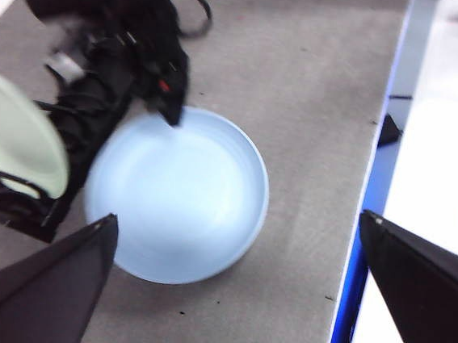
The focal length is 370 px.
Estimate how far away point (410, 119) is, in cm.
45.7
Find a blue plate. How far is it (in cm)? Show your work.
Location: (186, 187)
Opposite edges: (131, 122), (227, 267)
Size in pixels = sqrt((227 - 131)**2 + (267 - 122)**2) = 174 px
True size ~ 19.7 cm
Distance from the camera = focal length * true size / size in pixels = 370 * 19.7 / 174 = 41.9 cm
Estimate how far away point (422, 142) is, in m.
0.439
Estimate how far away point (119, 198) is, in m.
0.412
